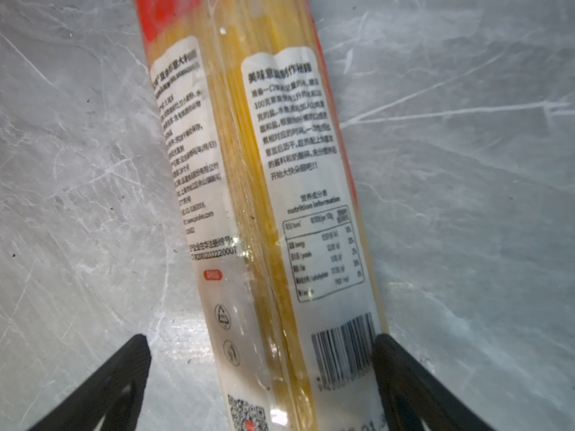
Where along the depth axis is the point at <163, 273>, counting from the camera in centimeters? The point at <163, 273> has a depth from the camera of 13.5 centimetres.
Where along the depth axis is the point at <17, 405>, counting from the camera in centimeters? The point at <17, 405> has a depth from the camera of 14.8 centimetres.
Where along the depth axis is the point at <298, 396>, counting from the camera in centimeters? The point at <298, 396> has a depth from the camera of 9.7 centimetres.
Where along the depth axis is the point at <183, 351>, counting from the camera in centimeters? The point at <183, 351> has a depth from the camera of 13.5 centimetres.
